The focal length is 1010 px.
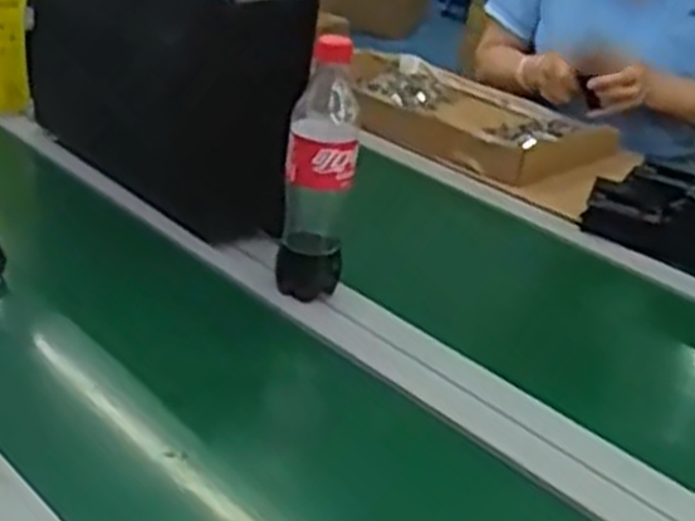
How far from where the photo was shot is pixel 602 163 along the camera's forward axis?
4.523 ft

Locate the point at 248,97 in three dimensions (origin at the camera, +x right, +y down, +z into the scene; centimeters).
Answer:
(-10.5, -17.2, 106.2)

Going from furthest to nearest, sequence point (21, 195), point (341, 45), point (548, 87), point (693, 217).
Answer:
1. point (548, 87)
2. point (21, 195)
3. point (693, 217)
4. point (341, 45)

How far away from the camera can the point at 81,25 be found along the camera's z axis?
117.3cm

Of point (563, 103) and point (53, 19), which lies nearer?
point (53, 19)

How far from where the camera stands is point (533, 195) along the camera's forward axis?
4.172ft

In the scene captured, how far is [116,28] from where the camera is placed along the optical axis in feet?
3.673

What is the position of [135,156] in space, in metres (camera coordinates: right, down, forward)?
(-0.245, -0.120, 1.156)

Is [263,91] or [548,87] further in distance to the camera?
[548,87]

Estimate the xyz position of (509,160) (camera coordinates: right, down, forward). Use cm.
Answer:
(20.3, -12.6, 128.3)

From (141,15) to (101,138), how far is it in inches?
6.93

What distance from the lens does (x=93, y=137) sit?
3.898ft

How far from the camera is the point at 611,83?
4.757 ft

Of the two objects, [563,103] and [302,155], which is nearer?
[302,155]

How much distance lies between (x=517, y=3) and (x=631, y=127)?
27.6 centimetres

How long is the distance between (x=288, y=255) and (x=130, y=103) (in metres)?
0.301

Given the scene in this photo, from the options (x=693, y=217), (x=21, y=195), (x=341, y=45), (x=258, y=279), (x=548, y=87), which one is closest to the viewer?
(x=341, y=45)

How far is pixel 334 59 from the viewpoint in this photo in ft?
2.835

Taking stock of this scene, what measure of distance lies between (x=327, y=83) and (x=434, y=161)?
43.7 cm

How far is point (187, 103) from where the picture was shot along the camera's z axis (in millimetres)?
1052

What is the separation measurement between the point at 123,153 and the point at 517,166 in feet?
1.597

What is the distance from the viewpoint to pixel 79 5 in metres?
1.165

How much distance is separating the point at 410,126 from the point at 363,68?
0.344 m
